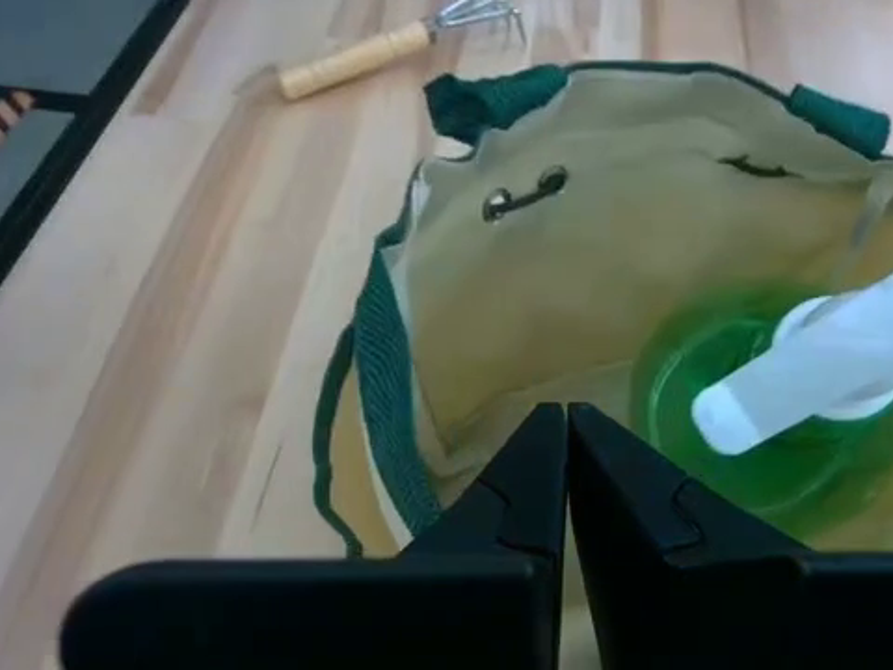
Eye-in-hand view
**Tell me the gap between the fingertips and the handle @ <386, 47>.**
~327 mm

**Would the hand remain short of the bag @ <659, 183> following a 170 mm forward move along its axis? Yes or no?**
No

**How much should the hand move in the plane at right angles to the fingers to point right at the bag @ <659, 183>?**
Right: 32 mm and up: 33 mm

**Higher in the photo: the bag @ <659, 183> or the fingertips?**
The bag @ <659, 183>

